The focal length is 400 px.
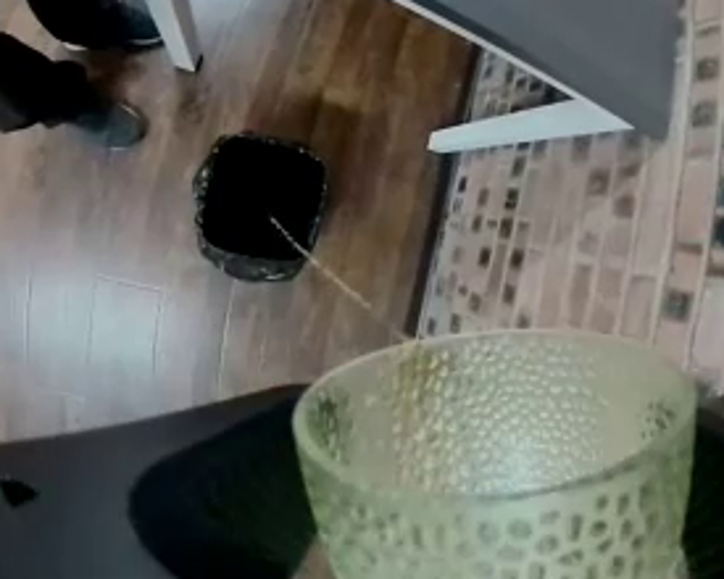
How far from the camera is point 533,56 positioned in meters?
0.36

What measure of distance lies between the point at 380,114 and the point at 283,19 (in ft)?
1.26

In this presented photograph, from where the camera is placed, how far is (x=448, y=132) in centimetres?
105.3

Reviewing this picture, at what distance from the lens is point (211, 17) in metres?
0.94

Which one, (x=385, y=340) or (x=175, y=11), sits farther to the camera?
(x=385, y=340)

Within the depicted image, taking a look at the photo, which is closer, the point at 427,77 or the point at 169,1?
the point at 169,1

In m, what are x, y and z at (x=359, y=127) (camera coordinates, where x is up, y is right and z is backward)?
(0.452, -0.024, -1.091)

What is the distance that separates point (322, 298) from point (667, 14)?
3.496 feet

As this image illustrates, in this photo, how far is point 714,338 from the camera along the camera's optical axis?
387 mm

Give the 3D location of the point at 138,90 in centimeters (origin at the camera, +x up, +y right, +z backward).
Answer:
(47.2, -61.2, -96.1)

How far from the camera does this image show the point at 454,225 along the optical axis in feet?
3.43

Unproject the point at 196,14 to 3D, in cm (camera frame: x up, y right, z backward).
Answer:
(68.7, -49.1, -93.2)

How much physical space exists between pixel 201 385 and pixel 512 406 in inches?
46.44

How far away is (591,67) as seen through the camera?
0.39m

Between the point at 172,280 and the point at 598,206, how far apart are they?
103.0 centimetres

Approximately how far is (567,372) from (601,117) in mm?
640

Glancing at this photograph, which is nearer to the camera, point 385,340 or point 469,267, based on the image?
point 469,267

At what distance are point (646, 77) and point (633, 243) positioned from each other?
0.860 ft

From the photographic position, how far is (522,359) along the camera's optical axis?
0.321 ft

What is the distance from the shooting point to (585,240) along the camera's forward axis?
61.2 cm

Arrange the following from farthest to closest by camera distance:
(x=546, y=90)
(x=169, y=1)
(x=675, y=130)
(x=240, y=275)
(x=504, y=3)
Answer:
(x=240, y=275) > (x=546, y=90) > (x=169, y=1) > (x=675, y=130) > (x=504, y=3)

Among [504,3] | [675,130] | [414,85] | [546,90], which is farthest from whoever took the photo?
[414,85]

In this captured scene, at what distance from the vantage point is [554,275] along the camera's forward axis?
68.2cm
